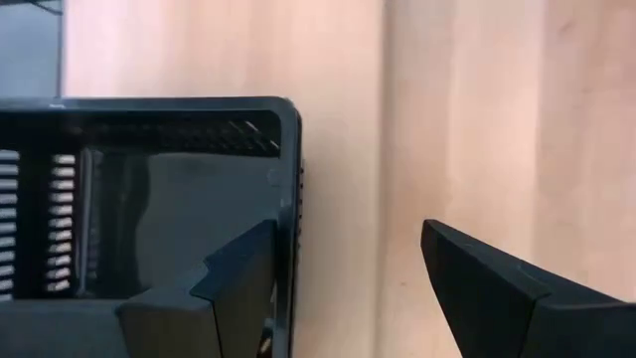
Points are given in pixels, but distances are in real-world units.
Query: Can you measure the point at 388,141 to the point at 273,59?
Result: 3.2 inches
Query: Can you measure the point at 527,93 to the point at 604,284?
Result: 4.3 inches
Query: Can you measure the point at 398,320 to the point at 516,237?
Result: 3.3 inches
Query: what is distance of the point at 604,284 to the camera
Result: 6.7 inches
Query: i need the depth for the point at 527,93
Result: 7.0 inches
Query: Which has the larger distance to the camera, the point at 273,59 or the point at 388,141?
Result: the point at 388,141
Query: Tell me the distance from the camera to the point at 398,320.
Result: 7.7 inches
